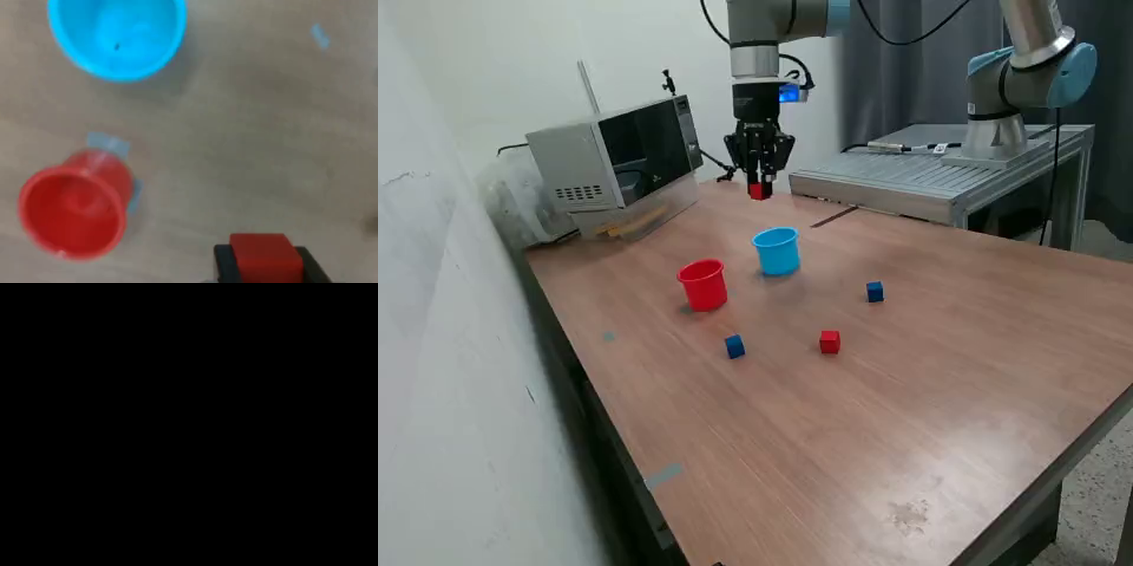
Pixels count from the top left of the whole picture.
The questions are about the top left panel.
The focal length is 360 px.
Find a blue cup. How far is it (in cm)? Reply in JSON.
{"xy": [118, 34], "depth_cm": 33.2}
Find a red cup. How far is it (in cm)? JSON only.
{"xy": [71, 205], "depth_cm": 39.2}
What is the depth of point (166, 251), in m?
0.411
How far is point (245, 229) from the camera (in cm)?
39.5
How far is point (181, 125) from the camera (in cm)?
36.2
